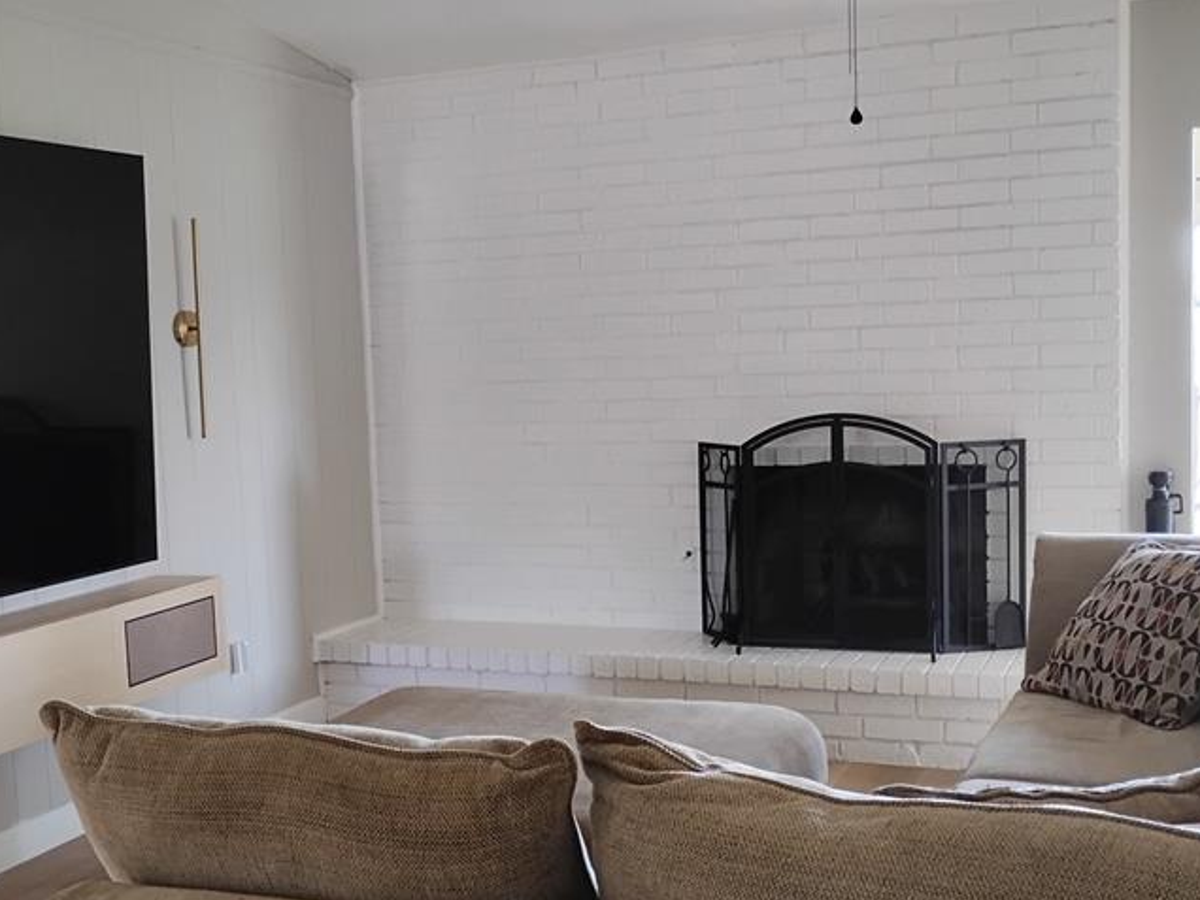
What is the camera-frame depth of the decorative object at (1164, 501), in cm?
473.3
